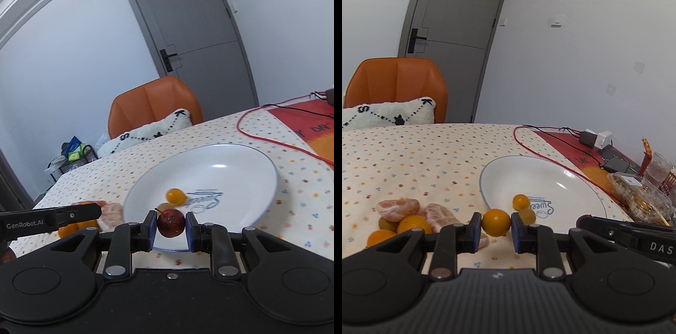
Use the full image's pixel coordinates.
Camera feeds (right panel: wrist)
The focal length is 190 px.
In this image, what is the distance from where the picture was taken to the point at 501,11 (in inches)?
56.30

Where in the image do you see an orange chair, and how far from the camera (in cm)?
(394, 85), 69.6 cm

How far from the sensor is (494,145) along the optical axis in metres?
0.451

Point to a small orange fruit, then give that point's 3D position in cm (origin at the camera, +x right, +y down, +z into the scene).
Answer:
(496, 222), at (-0.9, 4.1, 13.8)

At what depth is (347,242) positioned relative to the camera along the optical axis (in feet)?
0.481

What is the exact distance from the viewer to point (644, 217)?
311 mm

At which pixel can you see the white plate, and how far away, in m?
[551,177], 0.356 m

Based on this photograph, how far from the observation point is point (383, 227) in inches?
6.65

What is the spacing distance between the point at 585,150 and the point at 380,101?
857 millimetres

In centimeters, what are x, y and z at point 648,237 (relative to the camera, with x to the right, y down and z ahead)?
(10.7, 5.2, 11.0)

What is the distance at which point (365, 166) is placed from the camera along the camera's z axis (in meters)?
0.263

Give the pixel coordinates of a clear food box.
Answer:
[636,195]

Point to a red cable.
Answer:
(525, 147)

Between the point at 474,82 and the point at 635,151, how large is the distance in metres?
1.619

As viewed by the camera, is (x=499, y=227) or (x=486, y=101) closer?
(x=499, y=227)

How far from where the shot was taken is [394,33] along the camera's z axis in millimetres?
1100

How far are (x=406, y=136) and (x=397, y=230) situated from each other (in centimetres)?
27.9

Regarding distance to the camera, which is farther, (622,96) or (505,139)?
(622,96)

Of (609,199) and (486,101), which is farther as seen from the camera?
(486,101)

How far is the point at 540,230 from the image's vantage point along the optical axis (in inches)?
3.94

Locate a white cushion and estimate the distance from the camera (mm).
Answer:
(382, 117), 595 mm

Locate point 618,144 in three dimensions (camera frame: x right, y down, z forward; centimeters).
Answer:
(54.6, -11.2, 83.4)

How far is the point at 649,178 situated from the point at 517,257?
0.481 metres
